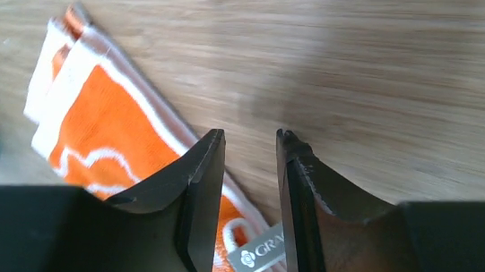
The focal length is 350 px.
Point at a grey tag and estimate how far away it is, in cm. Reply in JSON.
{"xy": [261, 252], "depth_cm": 15.9}
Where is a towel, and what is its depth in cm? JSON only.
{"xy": [109, 131], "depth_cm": 21.2}
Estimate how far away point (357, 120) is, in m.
0.128
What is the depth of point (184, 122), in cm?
18.8
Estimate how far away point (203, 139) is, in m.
0.129
